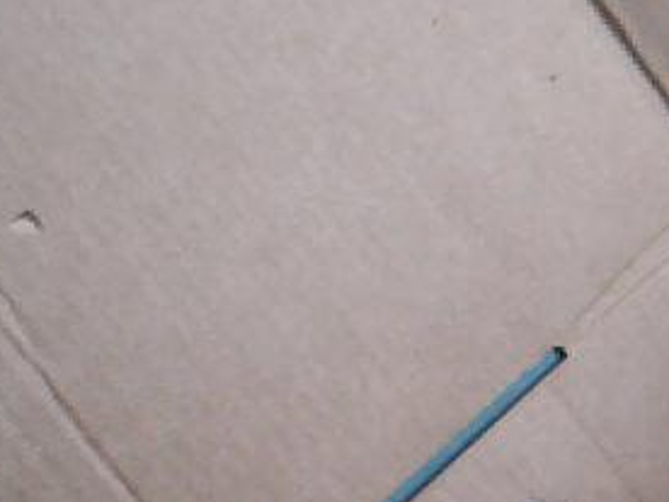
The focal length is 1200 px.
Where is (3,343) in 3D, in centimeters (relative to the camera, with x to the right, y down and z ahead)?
(-6.5, 1.8, 23.8)

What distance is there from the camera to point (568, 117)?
0.284 meters

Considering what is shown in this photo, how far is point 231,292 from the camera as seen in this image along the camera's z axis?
253mm

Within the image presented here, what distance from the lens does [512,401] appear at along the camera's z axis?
0.877 feet

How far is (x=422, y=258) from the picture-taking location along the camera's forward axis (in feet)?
0.876

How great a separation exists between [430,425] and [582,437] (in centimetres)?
3.7

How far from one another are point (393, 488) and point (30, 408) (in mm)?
77

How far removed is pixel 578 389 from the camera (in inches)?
10.72

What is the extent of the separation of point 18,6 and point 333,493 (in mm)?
120

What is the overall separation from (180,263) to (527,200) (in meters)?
0.082

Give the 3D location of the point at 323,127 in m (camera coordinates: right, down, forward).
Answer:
(-0.002, -0.027, 0.266)

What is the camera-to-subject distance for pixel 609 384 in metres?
0.275

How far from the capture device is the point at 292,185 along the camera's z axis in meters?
0.261

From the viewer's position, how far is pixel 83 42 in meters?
0.254

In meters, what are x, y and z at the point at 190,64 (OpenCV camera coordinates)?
(-0.031, -0.040, 0.260)

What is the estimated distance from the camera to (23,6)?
0.252 metres

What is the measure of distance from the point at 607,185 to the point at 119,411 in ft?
0.410

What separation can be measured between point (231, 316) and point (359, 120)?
0.176 feet
